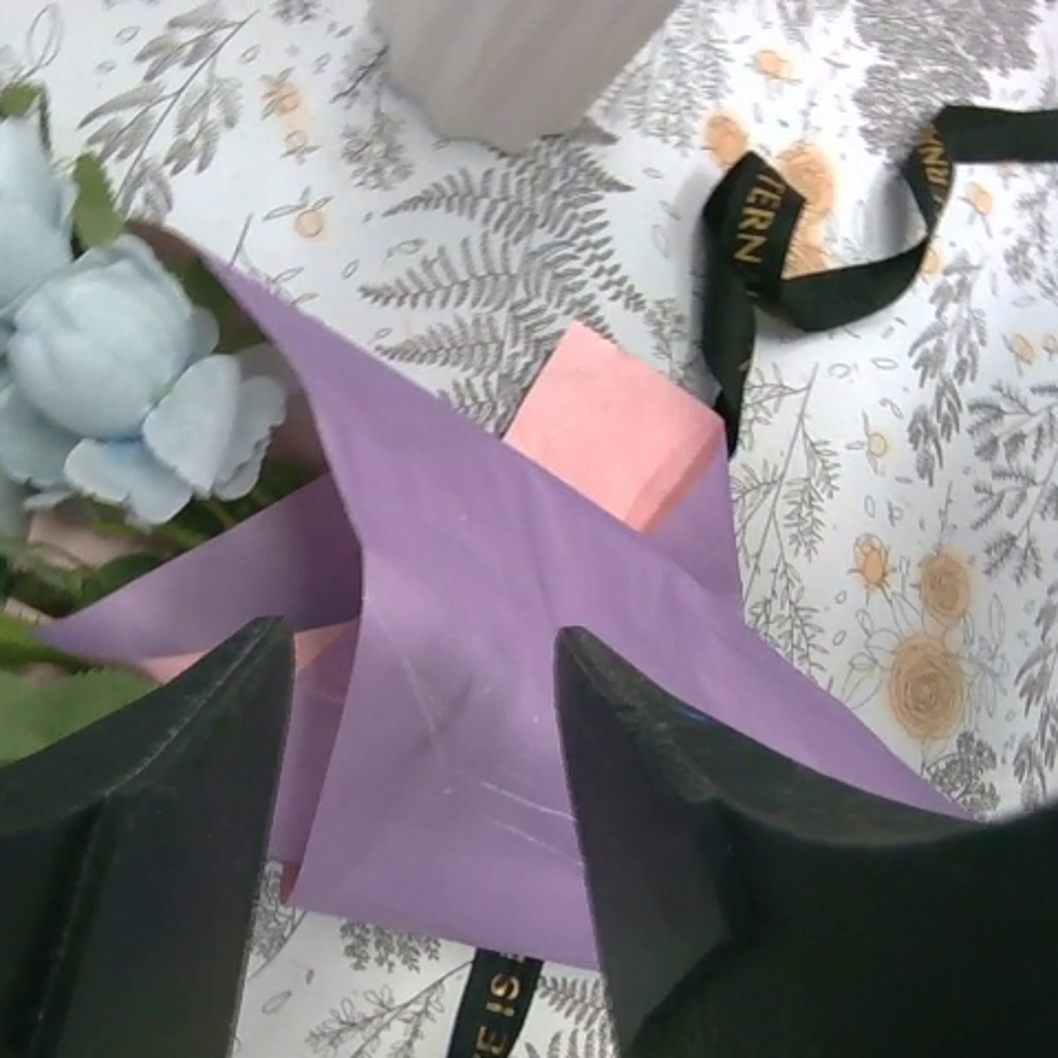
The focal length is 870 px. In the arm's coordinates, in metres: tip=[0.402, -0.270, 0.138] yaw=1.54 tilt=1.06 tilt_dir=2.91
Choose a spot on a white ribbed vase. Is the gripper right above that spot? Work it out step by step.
White ribbed vase: pixel (505, 76)
Spot straight below the gripper: (398, 643)
Error right in the image: about 0.051 m
Error up in the image: about 0.171 m
Image right, in the arm's axes = (cos(yaw), sin(yaw)) = (cos(1.54), sin(1.54)) = (0.031, 1.000)
Image up, in the arm's axes = (-sin(yaw), cos(yaw)) = (-1.000, 0.031)
Move = error right * image right + error up * image up = 0.051 * (0.031, 1.000) + 0.171 * (-1.000, 0.031) = (-0.169, 0.056) m
New position = tip + move = (0.402, -0.270) + (-0.169, 0.056) = (0.233, -0.214) m
Distance to move = sqrt((-0.169)^2 + 0.056^2) = 0.178 m
Lined up (within 0.02 m)? 0.178 >= 0.02, so no
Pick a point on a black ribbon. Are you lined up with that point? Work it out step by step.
Black ribbon: pixel (501, 986)
Spot straight below the gripper: (398, 643)
Error right in the image: about 0.068 m
Error up in the image: about -0.102 m
Image right, in the arm's axes = (cos(yaw), sin(yaw)) = (cos(1.54), sin(1.54)) = (0.031, 1.000)
Image up, in the arm's axes = (-sin(yaw), cos(yaw)) = (-1.000, 0.031)
Move = error right * image right + error up * image up = 0.068 * (0.031, 1.000) + (-0.102) * (-1.000, 0.031) = (0.104, 0.065) m
New position = tip + move = (0.402, -0.270) + (0.104, 0.065) = (0.506, -0.205) m
Distance to move = sqrt(0.104^2 + 0.065^2) = 0.123 m
Lined up (within 0.02 m)? 0.123 >= 0.02, so no
